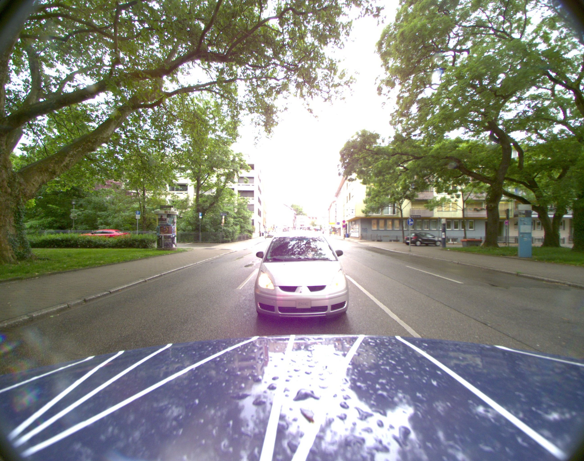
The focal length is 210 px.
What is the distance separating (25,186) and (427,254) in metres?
20.4

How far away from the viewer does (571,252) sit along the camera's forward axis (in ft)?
38.1

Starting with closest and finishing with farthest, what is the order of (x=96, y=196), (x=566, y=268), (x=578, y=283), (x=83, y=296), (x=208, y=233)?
1. (x=83, y=296)
2. (x=578, y=283)
3. (x=566, y=268)
4. (x=208, y=233)
5. (x=96, y=196)

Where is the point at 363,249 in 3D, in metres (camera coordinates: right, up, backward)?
(6.18, -1.50, -17.96)

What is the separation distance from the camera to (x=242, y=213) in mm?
35087

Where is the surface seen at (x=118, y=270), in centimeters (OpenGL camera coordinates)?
(-705, -154, -829)

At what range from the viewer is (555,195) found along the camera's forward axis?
33.4 ft

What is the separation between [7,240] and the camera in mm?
6908

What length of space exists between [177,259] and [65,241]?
483 inches

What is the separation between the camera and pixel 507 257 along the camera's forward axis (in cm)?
1155

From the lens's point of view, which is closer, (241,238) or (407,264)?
(407,264)

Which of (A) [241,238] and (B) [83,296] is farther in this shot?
(A) [241,238]

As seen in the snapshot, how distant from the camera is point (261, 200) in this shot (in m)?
57.4

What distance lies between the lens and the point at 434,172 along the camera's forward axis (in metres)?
17.9

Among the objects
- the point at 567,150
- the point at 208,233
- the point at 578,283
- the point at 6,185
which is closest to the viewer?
the point at 578,283

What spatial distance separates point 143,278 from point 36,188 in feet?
18.2

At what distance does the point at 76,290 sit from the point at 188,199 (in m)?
30.8

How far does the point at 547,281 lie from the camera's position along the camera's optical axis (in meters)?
6.84

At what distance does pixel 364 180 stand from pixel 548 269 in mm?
14097

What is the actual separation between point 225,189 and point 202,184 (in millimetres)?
2725

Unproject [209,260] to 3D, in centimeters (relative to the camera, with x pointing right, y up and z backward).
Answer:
(-478, -160, -1169)

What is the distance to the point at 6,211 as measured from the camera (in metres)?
6.87

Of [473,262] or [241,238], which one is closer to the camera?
[473,262]
